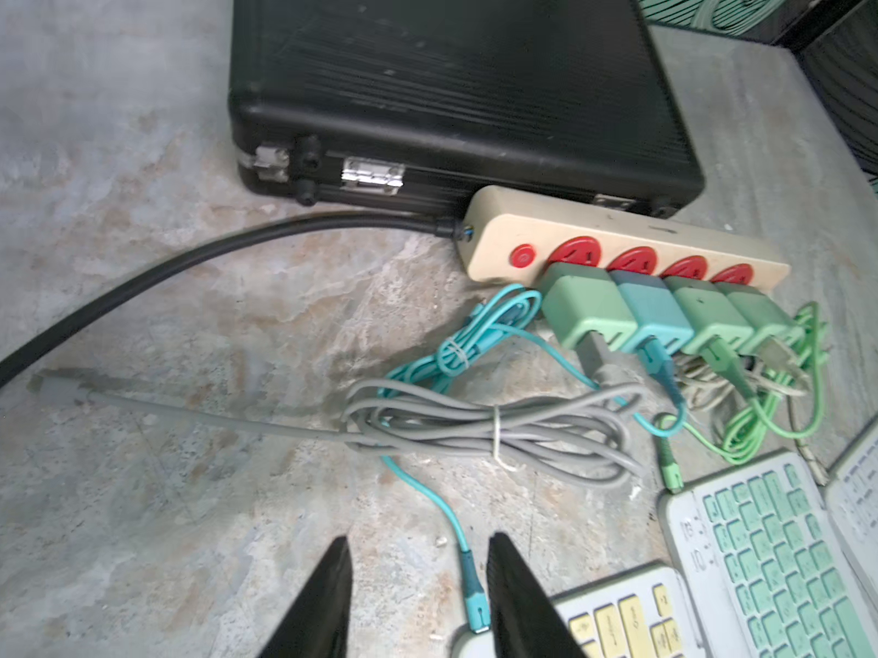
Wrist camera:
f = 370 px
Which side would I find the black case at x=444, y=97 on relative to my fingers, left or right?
right
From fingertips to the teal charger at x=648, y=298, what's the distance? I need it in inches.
8.0 in
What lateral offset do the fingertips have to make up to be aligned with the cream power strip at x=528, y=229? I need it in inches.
2.4 in right
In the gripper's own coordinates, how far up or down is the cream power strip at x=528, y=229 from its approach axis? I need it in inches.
1.7 in up
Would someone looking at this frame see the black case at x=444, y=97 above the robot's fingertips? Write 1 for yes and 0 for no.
1
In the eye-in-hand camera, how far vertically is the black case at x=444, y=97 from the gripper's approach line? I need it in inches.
4.2 in up
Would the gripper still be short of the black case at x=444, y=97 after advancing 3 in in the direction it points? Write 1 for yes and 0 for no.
1
